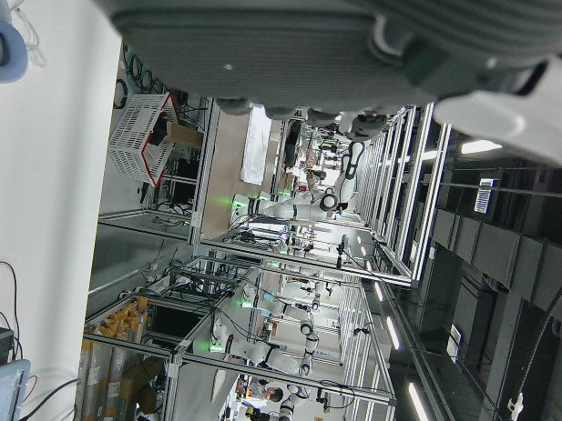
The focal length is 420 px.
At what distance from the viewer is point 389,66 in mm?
95

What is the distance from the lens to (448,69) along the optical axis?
3.33 inches

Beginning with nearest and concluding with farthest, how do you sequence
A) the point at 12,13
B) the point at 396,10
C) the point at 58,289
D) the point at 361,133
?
the point at 396,10 < the point at 361,133 < the point at 12,13 < the point at 58,289

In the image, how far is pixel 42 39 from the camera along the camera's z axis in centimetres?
86.8

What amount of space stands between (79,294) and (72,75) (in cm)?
52.6

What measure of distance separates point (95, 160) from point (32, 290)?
0.330 m

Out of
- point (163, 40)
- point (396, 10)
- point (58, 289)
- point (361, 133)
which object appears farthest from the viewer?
point (58, 289)

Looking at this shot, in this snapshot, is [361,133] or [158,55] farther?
[361,133]

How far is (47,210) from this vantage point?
0.946 metres

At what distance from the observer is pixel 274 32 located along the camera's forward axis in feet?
0.290

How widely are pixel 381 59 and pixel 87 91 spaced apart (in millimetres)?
1031

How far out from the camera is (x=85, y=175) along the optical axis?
39.78 inches

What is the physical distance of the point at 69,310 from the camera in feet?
3.391

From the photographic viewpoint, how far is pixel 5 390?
2.692ft

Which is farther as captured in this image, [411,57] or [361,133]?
[361,133]

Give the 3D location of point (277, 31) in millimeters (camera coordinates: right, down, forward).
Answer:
(-1, -38, 88)

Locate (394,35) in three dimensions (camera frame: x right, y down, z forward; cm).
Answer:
(2.3, -3.5, 8.4)

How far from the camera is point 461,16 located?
73mm

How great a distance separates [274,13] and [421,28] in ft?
0.095

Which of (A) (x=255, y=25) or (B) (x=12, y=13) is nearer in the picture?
(A) (x=255, y=25)

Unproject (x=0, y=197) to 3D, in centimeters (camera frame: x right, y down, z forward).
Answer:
(-57.1, -2.6, 85.8)

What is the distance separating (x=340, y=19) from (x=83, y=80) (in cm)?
102.6

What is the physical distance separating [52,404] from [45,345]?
0.532 feet
